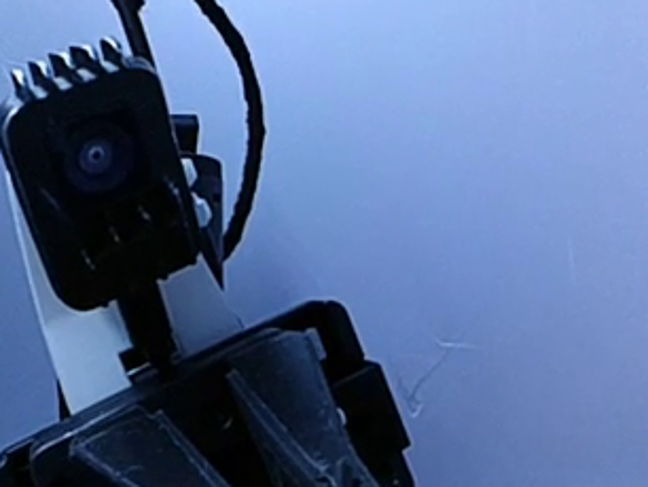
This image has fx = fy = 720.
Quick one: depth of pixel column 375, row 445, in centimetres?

I'd say 19.5 centimetres.

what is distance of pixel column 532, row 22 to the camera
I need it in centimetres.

The depth is 69.2 centimetres.

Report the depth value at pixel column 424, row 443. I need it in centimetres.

Approximately 77.9 centimetres.

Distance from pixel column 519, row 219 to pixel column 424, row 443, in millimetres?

I get 271 millimetres.

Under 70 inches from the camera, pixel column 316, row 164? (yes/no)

Yes

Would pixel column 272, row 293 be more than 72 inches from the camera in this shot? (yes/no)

No

